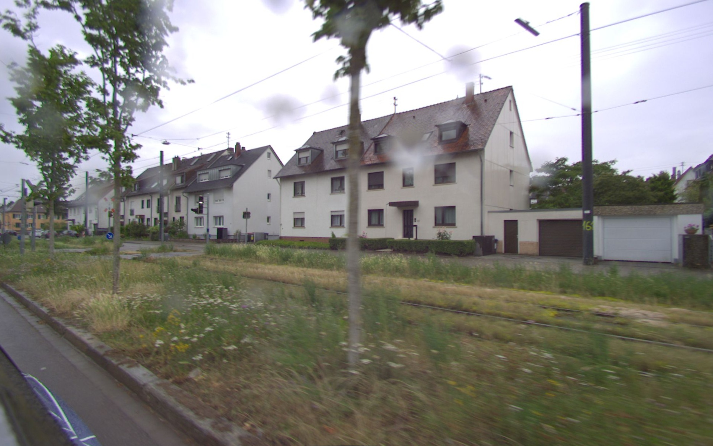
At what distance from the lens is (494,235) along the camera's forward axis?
22874 millimetres

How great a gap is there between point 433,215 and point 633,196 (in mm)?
11475

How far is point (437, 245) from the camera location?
21065mm

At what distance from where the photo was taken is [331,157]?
32.6m

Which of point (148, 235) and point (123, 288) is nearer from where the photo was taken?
point (123, 288)

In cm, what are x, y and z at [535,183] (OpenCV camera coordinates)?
(1449, -294, 2911)

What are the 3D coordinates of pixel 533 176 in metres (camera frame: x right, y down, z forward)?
(14.71, -3.52, 29.85)

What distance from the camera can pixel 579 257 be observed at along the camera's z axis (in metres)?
20.2

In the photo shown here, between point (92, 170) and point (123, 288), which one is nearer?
point (92, 170)

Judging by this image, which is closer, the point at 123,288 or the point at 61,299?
the point at 61,299

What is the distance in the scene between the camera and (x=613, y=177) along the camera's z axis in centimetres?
2259

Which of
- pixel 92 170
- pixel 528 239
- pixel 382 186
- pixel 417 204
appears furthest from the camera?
pixel 382 186

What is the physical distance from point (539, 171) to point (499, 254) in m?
11.6

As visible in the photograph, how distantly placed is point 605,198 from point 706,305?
56.7 feet

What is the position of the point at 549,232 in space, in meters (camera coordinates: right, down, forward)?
(11.33, 0.60, 21.16)

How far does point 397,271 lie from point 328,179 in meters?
20.1

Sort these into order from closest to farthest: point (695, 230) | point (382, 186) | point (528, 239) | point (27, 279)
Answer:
1. point (27, 279)
2. point (695, 230)
3. point (528, 239)
4. point (382, 186)

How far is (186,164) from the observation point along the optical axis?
57.8 meters

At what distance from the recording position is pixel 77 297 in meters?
6.37

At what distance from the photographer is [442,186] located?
2463 centimetres

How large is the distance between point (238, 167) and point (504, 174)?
29684mm

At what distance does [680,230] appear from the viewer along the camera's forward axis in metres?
16.1

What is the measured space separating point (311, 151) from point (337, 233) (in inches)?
324
